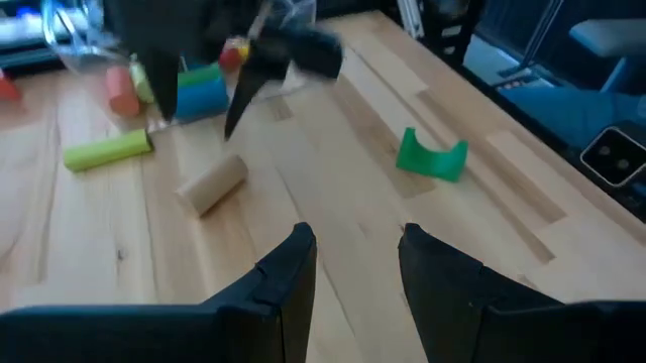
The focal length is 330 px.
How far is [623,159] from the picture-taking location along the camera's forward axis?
0.932ft

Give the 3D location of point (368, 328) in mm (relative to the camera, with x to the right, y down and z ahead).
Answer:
(30, 101, 229)

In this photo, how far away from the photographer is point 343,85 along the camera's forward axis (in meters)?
0.41

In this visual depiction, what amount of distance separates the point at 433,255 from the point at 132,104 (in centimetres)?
38.7

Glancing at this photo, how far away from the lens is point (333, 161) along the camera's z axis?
331 millimetres

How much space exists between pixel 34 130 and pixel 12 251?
6.38 inches

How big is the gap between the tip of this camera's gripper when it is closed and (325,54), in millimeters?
138

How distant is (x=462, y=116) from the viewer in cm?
37.7

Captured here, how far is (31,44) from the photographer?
0.45 m

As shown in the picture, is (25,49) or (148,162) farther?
(25,49)

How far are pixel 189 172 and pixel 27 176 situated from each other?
0.512ft

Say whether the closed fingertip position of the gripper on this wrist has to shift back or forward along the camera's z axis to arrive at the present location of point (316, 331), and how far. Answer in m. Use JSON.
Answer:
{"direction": "forward", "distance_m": 0.118}

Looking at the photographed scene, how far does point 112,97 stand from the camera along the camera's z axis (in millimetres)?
347

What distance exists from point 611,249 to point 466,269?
0.939 ft

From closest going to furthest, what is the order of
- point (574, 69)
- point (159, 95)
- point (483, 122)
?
point (159, 95)
point (483, 122)
point (574, 69)

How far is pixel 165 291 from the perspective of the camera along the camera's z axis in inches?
9.60

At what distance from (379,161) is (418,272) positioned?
0.25 metres

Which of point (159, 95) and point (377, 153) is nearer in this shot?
point (159, 95)

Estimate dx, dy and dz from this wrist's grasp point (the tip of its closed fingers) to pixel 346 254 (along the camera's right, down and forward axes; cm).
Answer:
(0.7, 3.8, 15.5)

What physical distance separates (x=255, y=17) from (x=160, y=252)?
0.636ft

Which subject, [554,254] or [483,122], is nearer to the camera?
[554,254]

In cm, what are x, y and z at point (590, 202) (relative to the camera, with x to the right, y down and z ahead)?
(24.5, 1.6, 29.9)

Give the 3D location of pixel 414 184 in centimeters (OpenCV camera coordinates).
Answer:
(8.4, -0.1, 31.2)

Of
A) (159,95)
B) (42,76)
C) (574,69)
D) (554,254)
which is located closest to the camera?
(159,95)

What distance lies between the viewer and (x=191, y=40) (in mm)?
156

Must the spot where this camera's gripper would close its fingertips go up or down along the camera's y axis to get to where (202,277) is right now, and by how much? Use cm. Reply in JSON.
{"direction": "down", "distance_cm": 5.3}

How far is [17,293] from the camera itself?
0.793 ft
